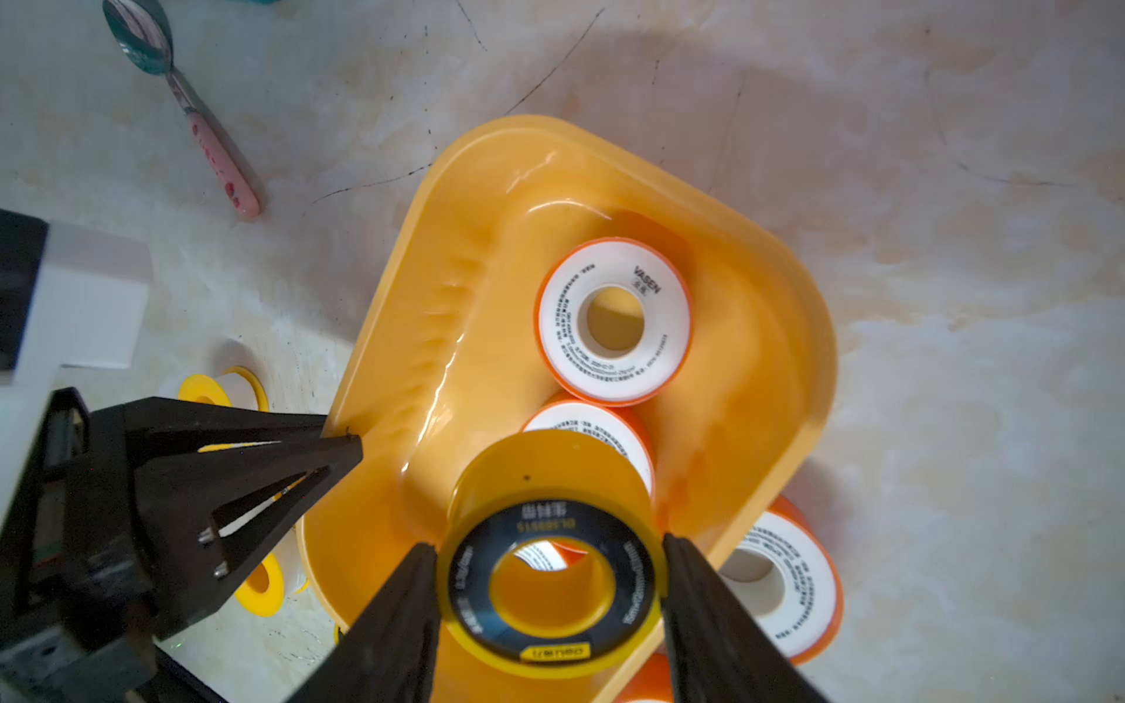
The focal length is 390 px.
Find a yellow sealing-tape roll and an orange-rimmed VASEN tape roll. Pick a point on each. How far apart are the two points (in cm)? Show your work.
Yellow sealing-tape roll: pixel (548, 484), depth ≈ 8.1 cm
Orange-rimmed VASEN tape roll: pixel (615, 301), depth ≈ 20.0 cm
Gap across the image ≈ 5.7 cm
Depth gap = 20.0 − 8.1 = 11.9 cm
Distance = √(gap across the image² + depth gap²) = √(5.7² + 11.9²) = 13.2 cm
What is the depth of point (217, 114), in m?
0.279
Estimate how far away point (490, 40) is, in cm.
21.1
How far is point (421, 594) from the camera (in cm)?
8.0
